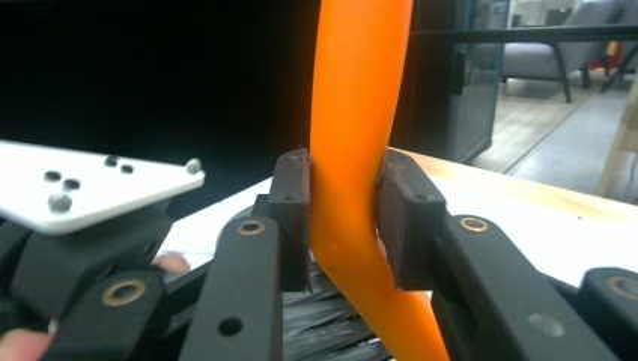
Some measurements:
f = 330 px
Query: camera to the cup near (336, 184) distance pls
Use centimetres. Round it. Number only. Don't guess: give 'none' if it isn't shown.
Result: none
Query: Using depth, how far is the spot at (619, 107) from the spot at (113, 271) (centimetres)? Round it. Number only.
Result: 361
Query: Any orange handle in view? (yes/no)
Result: yes
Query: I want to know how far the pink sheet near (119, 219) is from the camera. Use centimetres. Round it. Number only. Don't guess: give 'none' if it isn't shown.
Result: none
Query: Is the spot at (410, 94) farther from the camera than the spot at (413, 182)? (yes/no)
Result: yes
